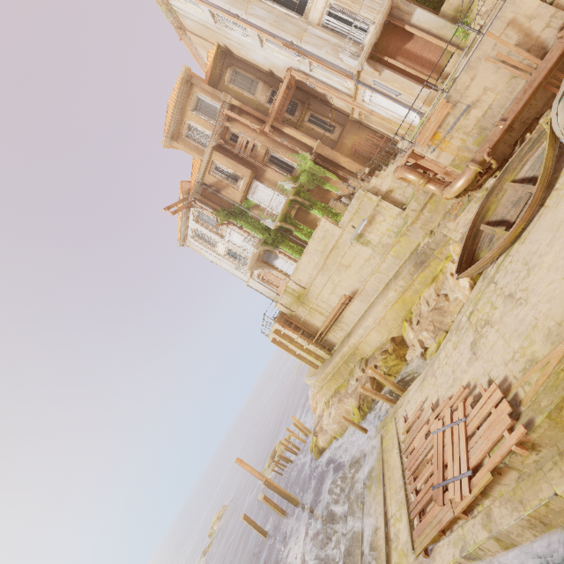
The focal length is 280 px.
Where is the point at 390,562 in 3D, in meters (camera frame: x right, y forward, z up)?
(3.58, 9.27, -9.22)

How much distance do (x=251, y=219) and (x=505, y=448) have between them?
72.2 ft

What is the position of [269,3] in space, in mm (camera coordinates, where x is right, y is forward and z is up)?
(-741, 16359, 16129)

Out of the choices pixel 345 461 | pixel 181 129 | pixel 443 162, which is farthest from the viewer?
pixel 181 129

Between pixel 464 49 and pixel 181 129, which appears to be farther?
pixel 181 129

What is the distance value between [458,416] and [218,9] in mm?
24918

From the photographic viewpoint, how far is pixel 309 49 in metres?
16.9

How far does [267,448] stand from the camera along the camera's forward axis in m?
48.8

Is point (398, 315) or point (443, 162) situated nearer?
point (443, 162)

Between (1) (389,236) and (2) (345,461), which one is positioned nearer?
(1) (389,236)

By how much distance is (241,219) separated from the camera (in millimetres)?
24953

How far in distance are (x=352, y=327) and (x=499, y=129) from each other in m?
13.4

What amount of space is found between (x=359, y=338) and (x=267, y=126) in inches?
670

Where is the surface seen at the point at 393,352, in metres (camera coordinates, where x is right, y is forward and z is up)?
(6.43, 16.27, -4.04)

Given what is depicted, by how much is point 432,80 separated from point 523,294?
13198 millimetres

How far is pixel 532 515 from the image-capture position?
6.04m

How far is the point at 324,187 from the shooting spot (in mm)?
22031

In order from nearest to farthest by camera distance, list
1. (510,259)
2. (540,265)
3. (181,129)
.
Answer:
(540,265)
(510,259)
(181,129)

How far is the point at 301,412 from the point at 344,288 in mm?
26626

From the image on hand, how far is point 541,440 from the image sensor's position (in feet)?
20.6

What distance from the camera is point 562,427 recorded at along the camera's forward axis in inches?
240

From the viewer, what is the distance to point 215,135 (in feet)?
76.9

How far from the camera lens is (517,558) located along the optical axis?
21.4ft
